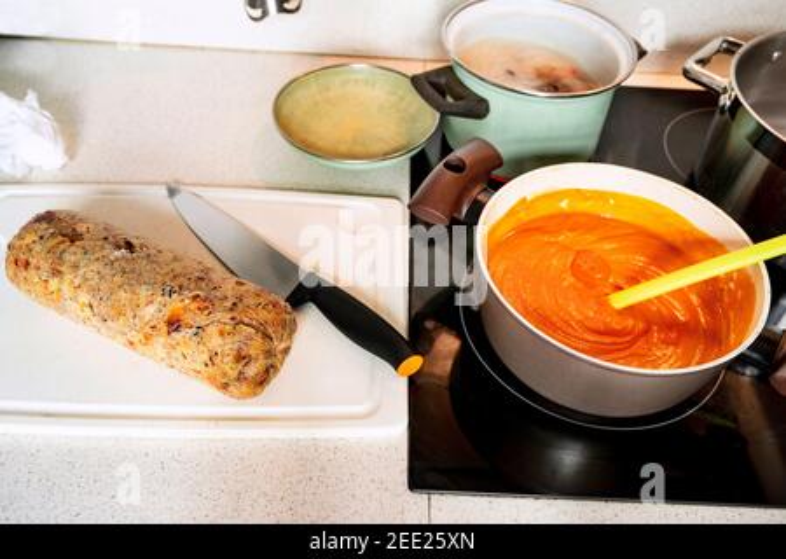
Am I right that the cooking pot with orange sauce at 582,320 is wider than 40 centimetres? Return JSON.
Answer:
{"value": false}
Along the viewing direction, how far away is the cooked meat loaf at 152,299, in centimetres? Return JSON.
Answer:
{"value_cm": 88.3}
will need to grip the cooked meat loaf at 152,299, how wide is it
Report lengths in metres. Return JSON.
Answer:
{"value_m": 0.089}
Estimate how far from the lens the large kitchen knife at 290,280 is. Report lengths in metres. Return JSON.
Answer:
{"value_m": 0.977}
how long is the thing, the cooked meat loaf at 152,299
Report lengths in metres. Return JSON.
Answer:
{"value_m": 0.256}
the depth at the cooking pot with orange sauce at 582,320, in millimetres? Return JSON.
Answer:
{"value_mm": 923}
